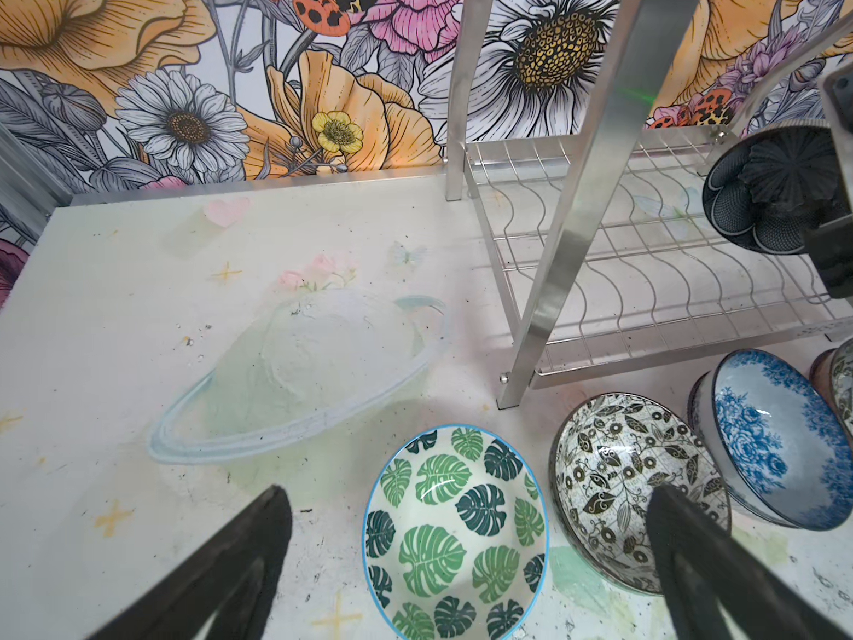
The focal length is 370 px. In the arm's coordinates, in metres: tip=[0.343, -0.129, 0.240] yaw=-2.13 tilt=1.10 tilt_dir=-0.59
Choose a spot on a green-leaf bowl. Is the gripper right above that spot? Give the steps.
Green-leaf bowl: at (454, 529)
Spot straight below the gripper: (449, 562)
Gap right in the picture ~ 0.004 m
Gap up in the picture ~ 0.019 m
Picture right, in the arm's axes = (cos(yaw), sin(yaw)) = (cos(-2.13), sin(-2.13)) = (-0.531, -0.848)
Picture up, in the arm's axes = (-sin(yaw), cos(yaw)) = (0.848, -0.531)
Move = gap right * picture right + gap up * picture up = 0.004 * (-0.531, -0.848) + 0.019 * (0.848, -0.531) = (0.014, -0.013) m
Goal = tip + move = (0.343, -0.129) + (0.014, -0.013) = (0.357, -0.142) m
Length of the move = sqrt(0.014**2 + (-0.013)**2) = 0.019 m
Lined up (within 0.02 m)? 0.019 < 0.02, so yes
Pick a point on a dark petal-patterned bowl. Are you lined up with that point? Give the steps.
Dark petal-patterned bowl: at (767, 194)
Spot straight below the gripper: (449, 562)
Gap right in the picture ~ 0.280 m
Gap up in the picture ~ 0.251 m
Picture right, in the arm's axes = (cos(yaw), sin(yaw)) = (cos(-2.13), sin(-2.13)) = (-0.531, -0.848)
Picture up, in the arm's axes = (-sin(yaw), cos(yaw)) = (0.848, -0.531)
Move = gap right * picture right + gap up * picture up = 0.280 * (-0.531, -0.848) + 0.251 * (0.848, -0.531) = (0.064, -0.371) m
Goal = tip + move = (0.343, -0.129) + (0.064, -0.371) = (0.407, -0.500) m
Length of the move = sqrt(0.064**2 + (-0.371)**2) = 0.376 m
Lined up (within 0.02 m)? 0.376 >= 0.02, so no
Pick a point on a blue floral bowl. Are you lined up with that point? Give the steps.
Blue floral bowl: at (777, 437)
Spot straight below the gripper: (449, 562)
Gap right in the picture ~ 0.273 m
Gap up in the picture ~ 0.076 m
Picture right, in the arm's axes = (cos(yaw), sin(yaw)) = (cos(-2.13), sin(-2.13)) = (-0.531, -0.848)
Picture up, in the arm's axes = (-sin(yaw), cos(yaw)) = (0.848, -0.531)
Move = gap right * picture right + gap up * picture up = 0.273 * (-0.531, -0.848) + 0.076 * (0.848, -0.531) = (-0.081, -0.272) m
Goal = tip + move = (0.343, -0.129) + (-0.081, -0.272) = (0.262, -0.401) m
Length of the move = sqrt((-0.081)**2 + (-0.272)**2) = 0.284 m
Lined up (within 0.02 m)? 0.284 >= 0.02, so no
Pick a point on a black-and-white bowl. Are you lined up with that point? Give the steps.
Black-and-white bowl: at (618, 484)
Spot straight below the gripper: (449, 562)
Gap right in the picture ~ 0.133 m
Gap up in the picture ~ 0.046 m
Picture right, in the arm's axes = (cos(yaw), sin(yaw)) = (cos(-2.13), sin(-2.13)) = (-0.531, -0.848)
Picture up, in the arm's axes = (-sin(yaw), cos(yaw)) = (0.848, -0.531)
Move = gap right * picture right + gap up * picture up = 0.133 * (-0.531, -0.848) + 0.046 * (0.848, -0.531) = (-0.032, -0.137) m
Goal = tip + move = (0.343, -0.129) + (-0.032, -0.137) = (0.311, -0.266) m
Length of the move = sqrt((-0.032)**2 + (-0.137)**2) = 0.141 m
Lined up (within 0.02 m)? 0.141 >= 0.02, so no
